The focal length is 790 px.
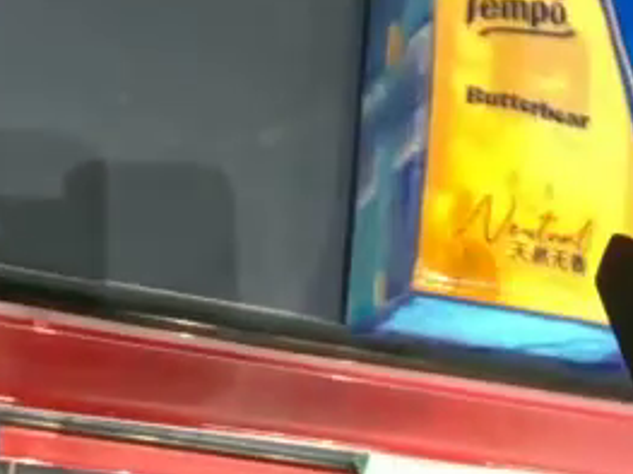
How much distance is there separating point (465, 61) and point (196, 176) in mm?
79

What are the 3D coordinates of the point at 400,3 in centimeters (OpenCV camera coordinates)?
(2.3, -6.5, 22.6)

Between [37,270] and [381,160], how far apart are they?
96mm

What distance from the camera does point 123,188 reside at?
8.50 inches

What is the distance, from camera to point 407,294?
184mm

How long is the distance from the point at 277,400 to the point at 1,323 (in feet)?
0.26

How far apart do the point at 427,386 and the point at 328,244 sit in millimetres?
50

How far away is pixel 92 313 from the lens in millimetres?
203

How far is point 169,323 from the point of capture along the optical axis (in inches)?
8.22

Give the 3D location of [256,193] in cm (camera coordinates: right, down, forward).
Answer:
(-1.8, -1.2, 22.8)

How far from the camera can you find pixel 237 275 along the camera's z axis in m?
0.22

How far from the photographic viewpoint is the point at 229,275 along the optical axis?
218 mm

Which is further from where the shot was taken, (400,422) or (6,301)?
(400,422)

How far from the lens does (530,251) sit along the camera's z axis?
188 mm

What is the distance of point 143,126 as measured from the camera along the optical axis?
0.22m

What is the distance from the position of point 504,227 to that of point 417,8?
65 millimetres

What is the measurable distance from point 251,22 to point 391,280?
99 millimetres

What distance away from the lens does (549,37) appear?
206 millimetres

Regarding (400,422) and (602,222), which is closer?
(602,222)

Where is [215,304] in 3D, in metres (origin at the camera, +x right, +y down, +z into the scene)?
(-0.028, 0.019, 0.214)
